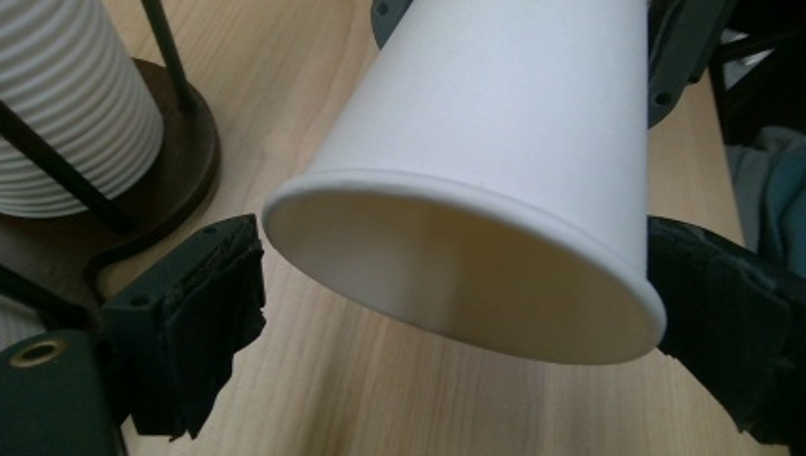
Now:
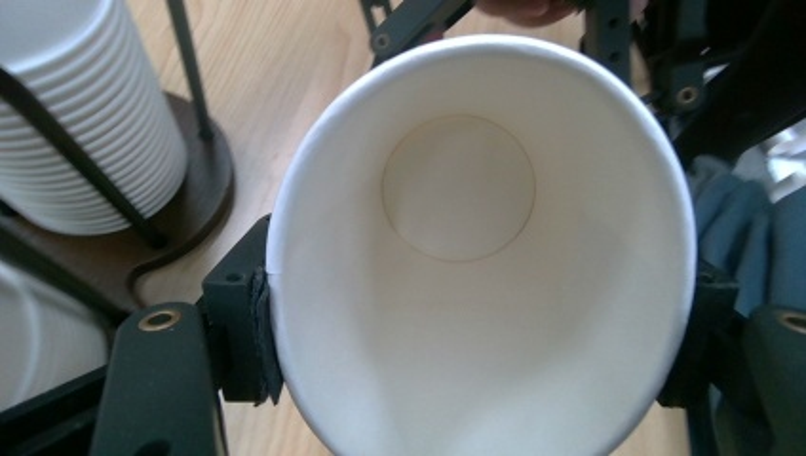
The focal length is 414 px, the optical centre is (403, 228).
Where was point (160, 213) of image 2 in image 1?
[127, 193]
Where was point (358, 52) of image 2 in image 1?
[363, 19]
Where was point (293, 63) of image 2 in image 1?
[291, 31]
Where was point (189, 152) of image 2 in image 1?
[166, 126]
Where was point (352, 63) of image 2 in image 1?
[357, 31]
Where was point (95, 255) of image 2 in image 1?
[50, 241]
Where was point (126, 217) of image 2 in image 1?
[70, 190]
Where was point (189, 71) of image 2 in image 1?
[152, 18]
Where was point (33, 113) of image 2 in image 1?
out of view
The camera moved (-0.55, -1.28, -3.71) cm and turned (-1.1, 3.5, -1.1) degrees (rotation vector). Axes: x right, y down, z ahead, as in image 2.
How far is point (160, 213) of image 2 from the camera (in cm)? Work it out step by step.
In image 1: (127, 193)
Lens distortion: small
With the camera's turn undone = (127, 193) rotated by (1.1, -3.5, 1.1) degrees = (89, 177)
Shift in x = 89 - 160 = -71 px
Pixels from centre = 89 - 403 = -314 px
Depth = (focal length * move right - pixels from centre * move ahead) / shift = (414 * (-0.55) - (-314) * (-3.71)) / (-71) = (-227.7 - 1164.94) / (-71) = -1392.64 / (-71) = 19.6 cm
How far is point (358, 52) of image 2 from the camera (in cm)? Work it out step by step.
In image 1: (363, 19)
Lens distortion: small
With the camera's turn undone = (363, 19) rotated by (1.1, -3.5, 1.1) degrees = (341, 6)
Shift in y = 6 - 52 = -46 px
Pixels from centre = 6 - 228 = -222 px
Depth = (focal length * move down - pixels from centre * move ahead) / shift = (414 * (-1.28) - (-222) * (-3.71)) / (-46) = (-529.92 - 823.62) / (-46) = -1353.54 / (-46) = 29.4 cm
